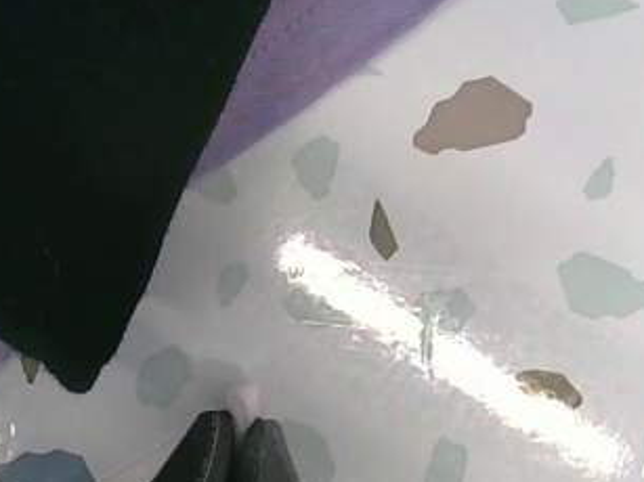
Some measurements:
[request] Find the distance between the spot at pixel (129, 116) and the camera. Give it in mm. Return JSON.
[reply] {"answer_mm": 135}
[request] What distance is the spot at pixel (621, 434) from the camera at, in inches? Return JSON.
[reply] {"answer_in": 6.4}
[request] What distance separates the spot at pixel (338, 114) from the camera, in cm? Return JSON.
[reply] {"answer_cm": 15.2}
